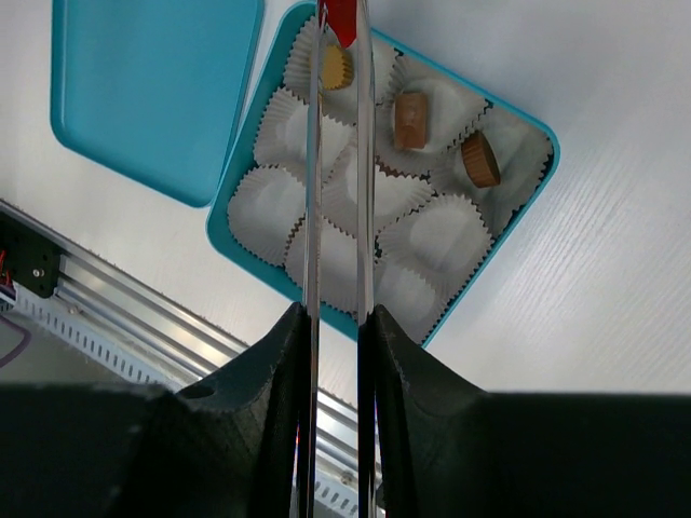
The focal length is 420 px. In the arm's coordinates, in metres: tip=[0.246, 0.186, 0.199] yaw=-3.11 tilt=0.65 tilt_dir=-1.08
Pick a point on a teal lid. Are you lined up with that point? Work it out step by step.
Teal lid: at (152, 72)
Where the gripper would land if lowered vertically: (416, 221)
Offset right in the picture: about -0.232 m
Offset up in the picture: about 0.106 m
Picture right, in the arm's axes = (cos(yaw), sin(yaw)) = (cos(-3.11), sin(-3.11)) = (-1.000, -0.032)
Picture up, in the arm's axes = (-sin(yaw), cos(yaw)) = (0.032, -1.000)
Move = offset right * picture right + offset up * picture up = -0.232 * (-1.000, -0.032) + 0.106 * (0.032, -1.000) = (0.235, -0.099) m
Goal = tip + move = (0.246, 0.186) + (0.235, -0.099) = (0.481, 0.087) m
Distance to move = sqrt(0.235^2 + (-0.099)^2) = 0.255 m
Lined up (within 0.02 m)? 0.255 >= 0.02, so no
